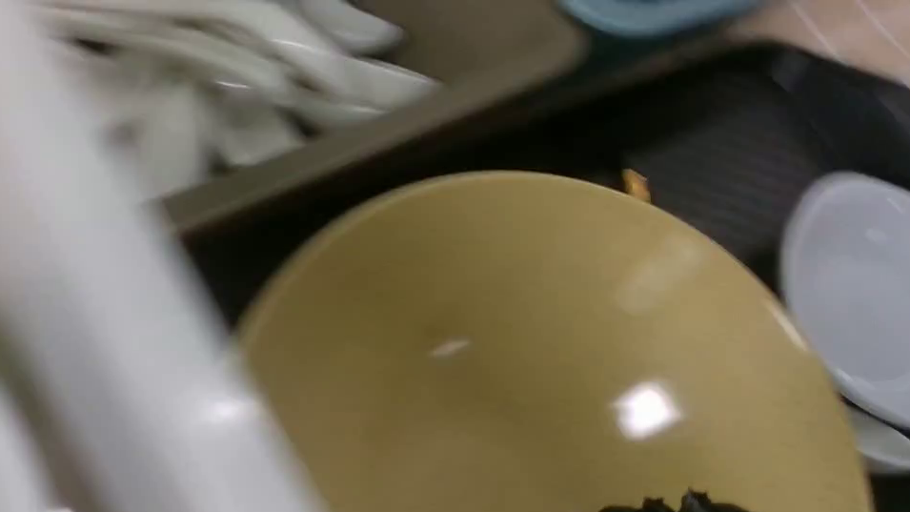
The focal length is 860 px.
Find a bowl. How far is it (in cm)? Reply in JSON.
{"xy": [529, 363], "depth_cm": 34.4}
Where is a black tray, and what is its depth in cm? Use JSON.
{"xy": [740, 125], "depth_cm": 48.0}
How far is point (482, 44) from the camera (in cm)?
37.8
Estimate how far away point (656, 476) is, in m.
0.338
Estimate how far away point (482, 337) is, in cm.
33.9
